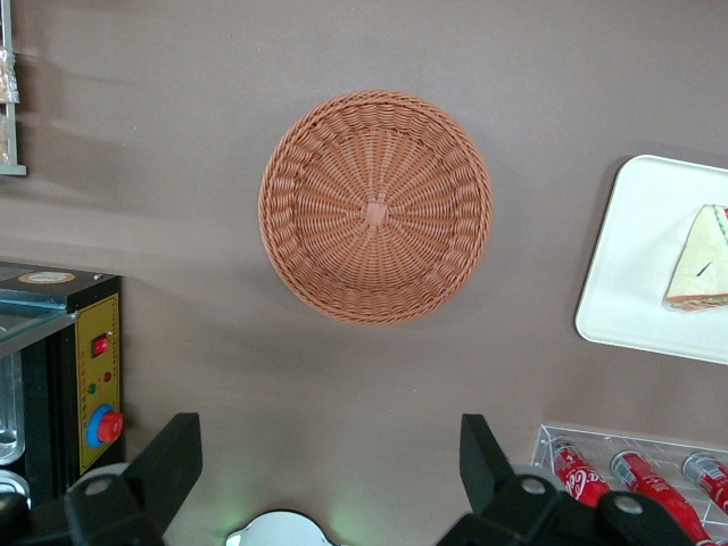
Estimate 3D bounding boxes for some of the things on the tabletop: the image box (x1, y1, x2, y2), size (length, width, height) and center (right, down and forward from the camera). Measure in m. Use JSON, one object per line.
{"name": "round wicker basket", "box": [258, 90, 493, 325], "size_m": [0.284, 0.283, 0.054], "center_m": [0.013, -0.080, 0.582]}

